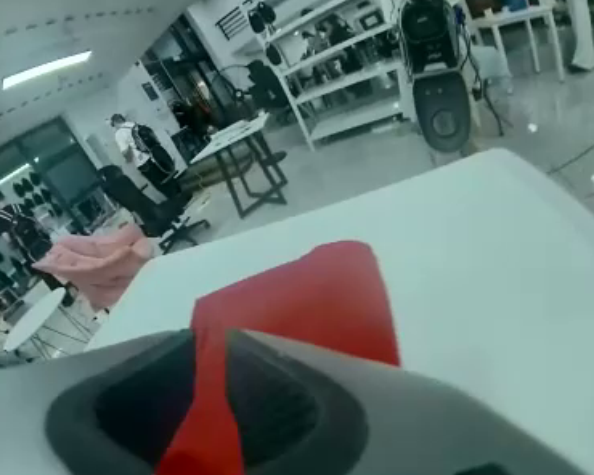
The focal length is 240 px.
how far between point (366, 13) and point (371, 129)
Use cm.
I'd say 127.4 centimeters.
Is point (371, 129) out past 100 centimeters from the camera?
yep
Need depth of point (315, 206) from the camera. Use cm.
It's roughly 204.9 centimeters from the lens.
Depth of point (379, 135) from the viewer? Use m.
Roughly 2.629 meters from the viewpoint.
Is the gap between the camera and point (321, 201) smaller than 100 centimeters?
nope
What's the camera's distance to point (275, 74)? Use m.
About 3.189 meters from the camera.
